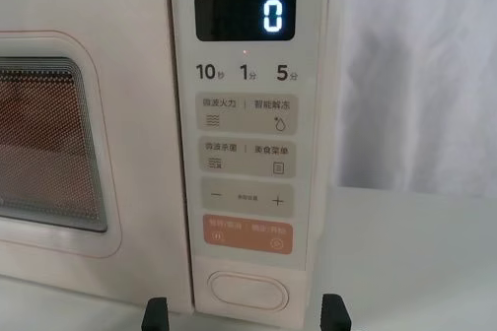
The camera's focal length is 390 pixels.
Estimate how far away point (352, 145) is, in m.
0.569
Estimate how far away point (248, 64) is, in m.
0.206
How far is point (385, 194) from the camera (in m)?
0.490
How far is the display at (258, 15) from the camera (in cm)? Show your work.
True span ≈ 5.2 cm
Endpoints: (195, 17), (294, 14)
Span in pixels = √((294 - 195)² + (17 - 14)²) = 99 px
Distance = focal length × true span / span in pixels = 390 × 5.2 / 99 = 20.5 cm
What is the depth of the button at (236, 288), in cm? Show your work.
True span ≈ 5.6 cm
Endpoints: (208, 284), (288, 297)
Span in pixels = √((288 - 208)² + (297 - 284)²) = 81 px
Distance = focal length × true span / span in pixels = 390 × 5.6 / 81 = 27.0 cm
